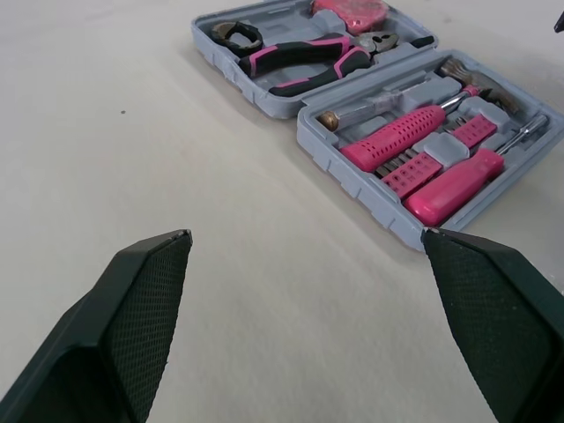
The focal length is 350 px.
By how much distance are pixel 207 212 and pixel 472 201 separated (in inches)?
6.04

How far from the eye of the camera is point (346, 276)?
0.180m

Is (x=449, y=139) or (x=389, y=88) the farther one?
(x=389, y=88)

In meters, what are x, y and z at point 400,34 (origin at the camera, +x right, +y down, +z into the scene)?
(0.113, -0.174, 0.330)

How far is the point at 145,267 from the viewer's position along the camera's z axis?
7.1cm

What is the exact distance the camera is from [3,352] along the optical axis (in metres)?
0.137

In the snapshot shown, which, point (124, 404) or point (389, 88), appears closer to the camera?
point (124, 404)

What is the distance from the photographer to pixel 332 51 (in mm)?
282

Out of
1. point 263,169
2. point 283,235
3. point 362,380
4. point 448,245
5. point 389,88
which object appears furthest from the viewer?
point 389,88

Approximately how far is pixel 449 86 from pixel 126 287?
11.59 inches

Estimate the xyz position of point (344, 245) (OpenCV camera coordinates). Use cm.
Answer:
(3.3, 1.8, 19.0)

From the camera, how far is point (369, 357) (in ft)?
0.517

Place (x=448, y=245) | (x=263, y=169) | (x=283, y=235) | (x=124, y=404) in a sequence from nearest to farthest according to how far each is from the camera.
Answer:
(x=124, y=404)
(x=448, y=245)
(x=283, y=235)
(x=263, y=169)

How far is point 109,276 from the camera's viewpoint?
6.7cm

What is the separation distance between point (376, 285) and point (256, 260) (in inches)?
2.52

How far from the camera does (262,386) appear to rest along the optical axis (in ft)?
0.473

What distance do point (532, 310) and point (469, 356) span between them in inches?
1.01

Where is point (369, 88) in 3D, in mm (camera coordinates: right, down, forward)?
(63, -92, 251)

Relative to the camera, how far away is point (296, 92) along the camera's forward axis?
23.9cm

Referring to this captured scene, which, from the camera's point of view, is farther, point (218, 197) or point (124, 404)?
point (218, 197)

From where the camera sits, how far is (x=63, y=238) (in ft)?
0.549

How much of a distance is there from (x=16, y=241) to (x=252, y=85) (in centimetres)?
16.2

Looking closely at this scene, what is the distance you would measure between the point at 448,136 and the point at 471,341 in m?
0.190
